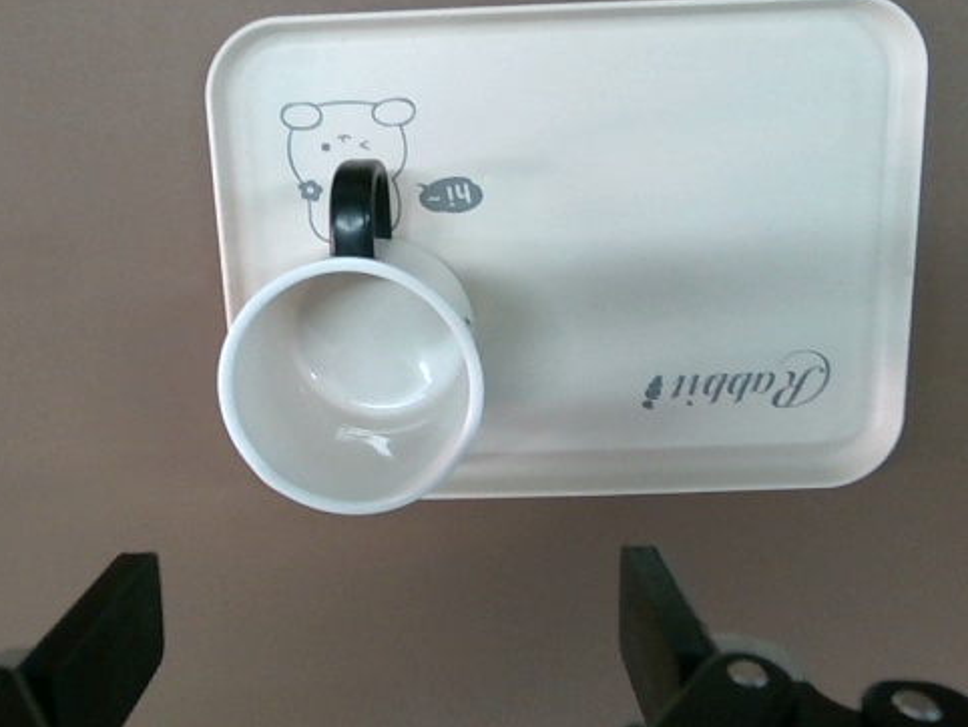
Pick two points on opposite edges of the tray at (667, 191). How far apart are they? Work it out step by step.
Real span ≈ 22.1 cm
Edges: (563, 6), (585, 492)
Span in pixels = √((585 - 563)² + (492 - 6)²) = 486 px
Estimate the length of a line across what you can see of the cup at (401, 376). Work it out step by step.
Real span ≈ 8.9 cm
Edges: (268, 285), (476, 428)
Span in pixels = √((476 - 268)² + (428 - 285)²) = 252 px
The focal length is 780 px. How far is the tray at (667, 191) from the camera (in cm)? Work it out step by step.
Distance from the camera = focal length · real span / span in pixels = 780 · 22.1 / 486 = 35.5 cm
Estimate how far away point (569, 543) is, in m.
0.376
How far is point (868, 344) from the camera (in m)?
0.353
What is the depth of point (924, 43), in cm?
32.8
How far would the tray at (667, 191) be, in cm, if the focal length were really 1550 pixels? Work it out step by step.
Distance from the camera = focal length · real span / span in pixels = 1550 · 22.1 / 486 = 70.5 cm
